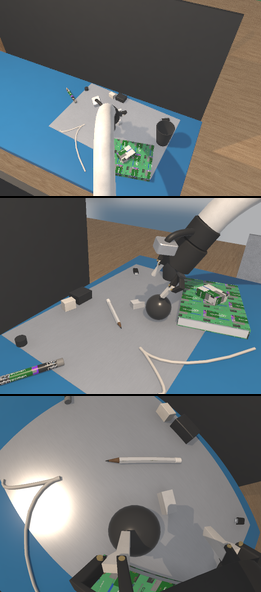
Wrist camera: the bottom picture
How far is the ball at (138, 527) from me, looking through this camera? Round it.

5 inches from the camera.

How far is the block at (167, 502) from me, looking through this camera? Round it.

8 inches from the camera.

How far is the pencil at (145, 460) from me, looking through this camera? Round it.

8 inches from the camera.

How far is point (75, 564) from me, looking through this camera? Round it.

7 inches from the camera.

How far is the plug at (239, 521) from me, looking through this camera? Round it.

10 inches from the camera.

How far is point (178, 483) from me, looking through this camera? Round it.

9 inches from the camera.

